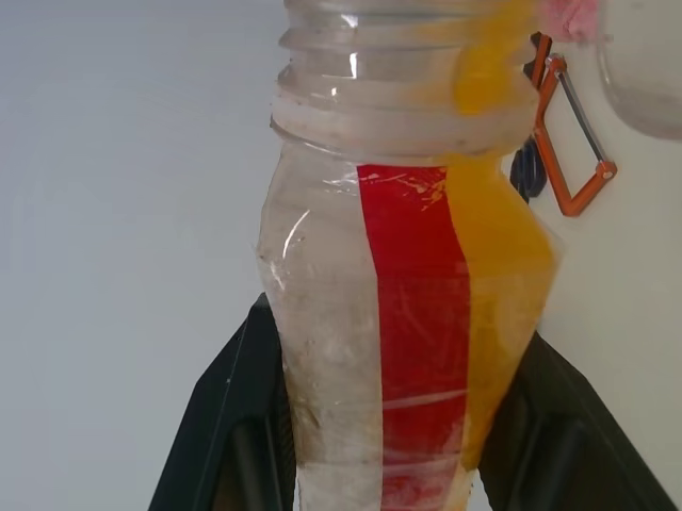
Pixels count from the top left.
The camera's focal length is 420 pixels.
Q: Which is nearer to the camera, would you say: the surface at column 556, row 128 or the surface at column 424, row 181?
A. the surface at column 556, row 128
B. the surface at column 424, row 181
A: B
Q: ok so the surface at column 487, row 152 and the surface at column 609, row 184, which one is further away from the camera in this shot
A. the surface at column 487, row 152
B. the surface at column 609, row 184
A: B
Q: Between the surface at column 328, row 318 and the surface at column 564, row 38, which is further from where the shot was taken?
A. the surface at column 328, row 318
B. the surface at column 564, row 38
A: B
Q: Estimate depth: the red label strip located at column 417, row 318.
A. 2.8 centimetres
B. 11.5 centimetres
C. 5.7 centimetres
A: C
